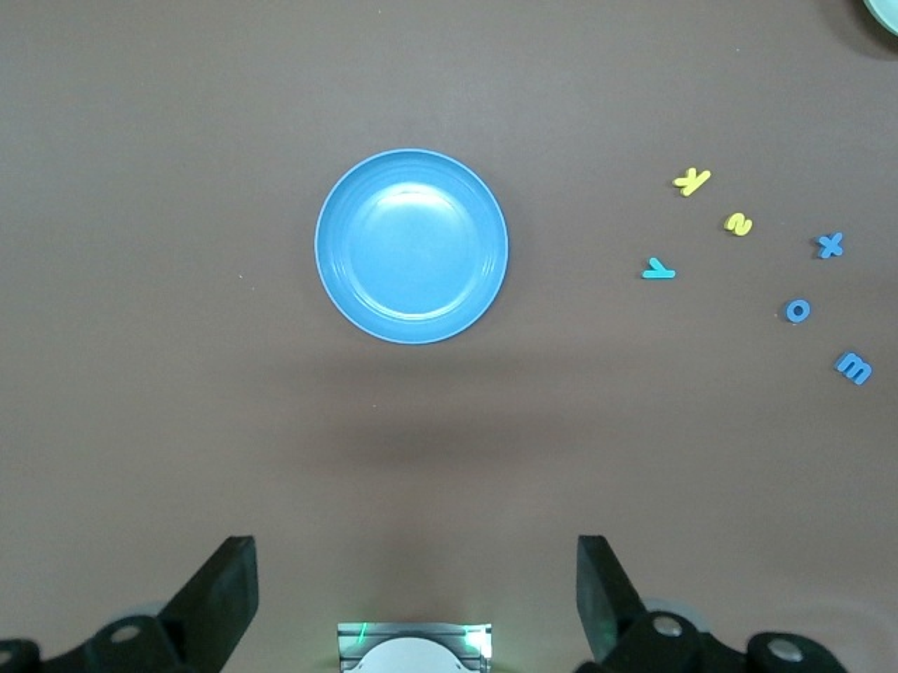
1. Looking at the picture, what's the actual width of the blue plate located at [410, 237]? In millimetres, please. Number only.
196
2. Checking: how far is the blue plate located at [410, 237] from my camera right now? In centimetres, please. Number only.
57.0
